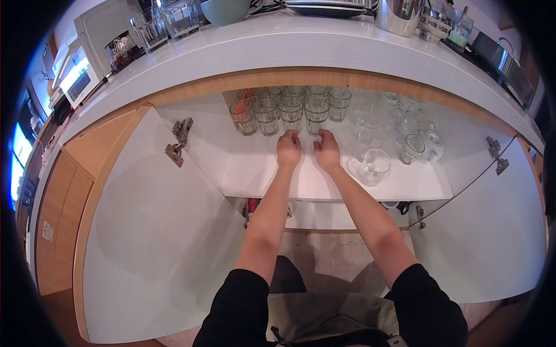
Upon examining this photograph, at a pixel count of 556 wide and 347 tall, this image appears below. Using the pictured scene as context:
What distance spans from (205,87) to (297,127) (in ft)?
1.449

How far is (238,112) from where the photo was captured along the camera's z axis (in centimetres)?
62.7

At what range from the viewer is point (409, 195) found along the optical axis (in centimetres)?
47.8

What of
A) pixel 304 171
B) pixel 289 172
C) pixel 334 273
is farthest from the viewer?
pixel 334 273

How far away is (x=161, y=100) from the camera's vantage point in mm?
226

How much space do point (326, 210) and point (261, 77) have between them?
0.761m

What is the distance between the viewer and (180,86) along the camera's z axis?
205 mm

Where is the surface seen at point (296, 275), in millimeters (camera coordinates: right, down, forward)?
(39, 357, 560)

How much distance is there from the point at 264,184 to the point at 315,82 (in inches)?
15.49

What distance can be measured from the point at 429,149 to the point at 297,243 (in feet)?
2.510

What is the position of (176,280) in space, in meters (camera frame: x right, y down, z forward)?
(-0.243, 0.235, 0.290)

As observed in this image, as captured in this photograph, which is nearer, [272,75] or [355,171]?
[272,75]

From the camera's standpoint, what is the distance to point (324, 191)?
0.530 m

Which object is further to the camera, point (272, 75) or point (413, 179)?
point (413, 179)

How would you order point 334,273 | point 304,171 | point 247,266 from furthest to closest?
point 334,273 → point 304,171 → point 247,266

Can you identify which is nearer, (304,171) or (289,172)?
(289,172)

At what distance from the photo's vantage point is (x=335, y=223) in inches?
32.99

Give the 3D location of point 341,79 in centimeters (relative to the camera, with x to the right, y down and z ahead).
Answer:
(7.0, -11.9, 19.2)

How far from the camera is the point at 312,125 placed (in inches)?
24.34

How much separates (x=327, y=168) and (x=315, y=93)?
13.15 inches

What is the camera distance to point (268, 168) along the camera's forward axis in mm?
580

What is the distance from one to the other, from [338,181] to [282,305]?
0.414 m

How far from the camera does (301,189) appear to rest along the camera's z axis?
543mm
